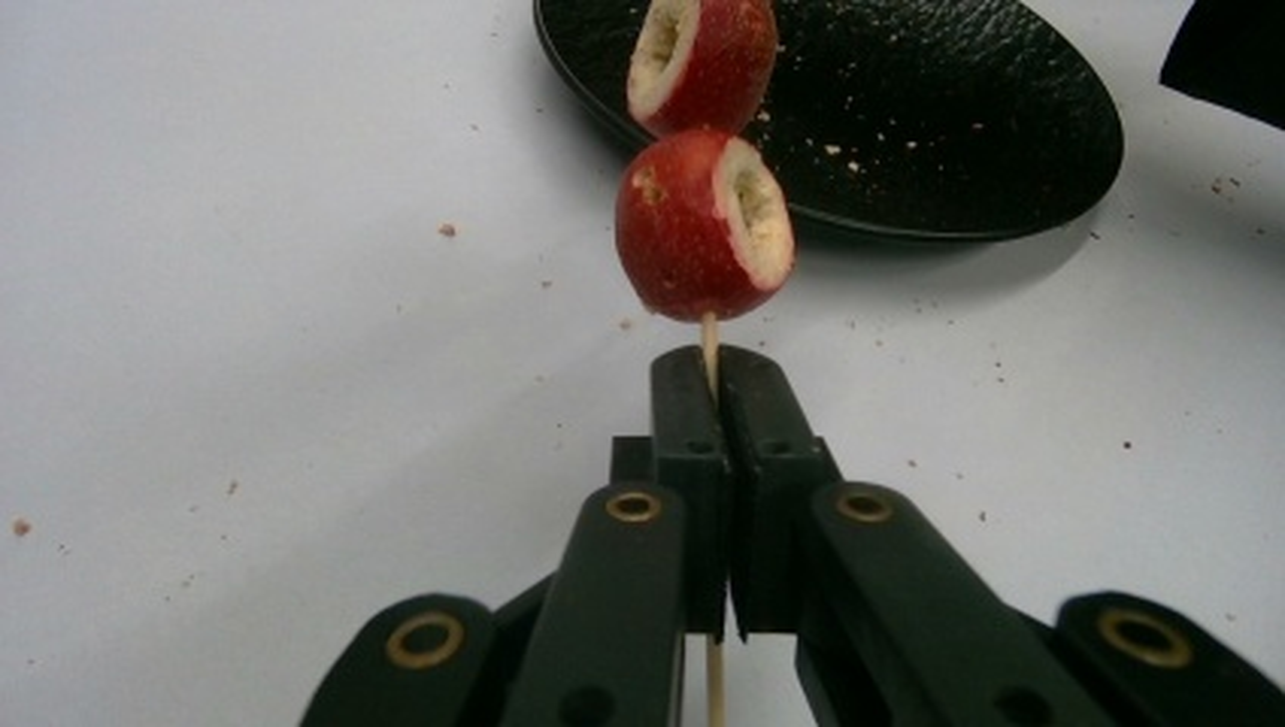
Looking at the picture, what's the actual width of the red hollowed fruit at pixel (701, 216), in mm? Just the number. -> 24
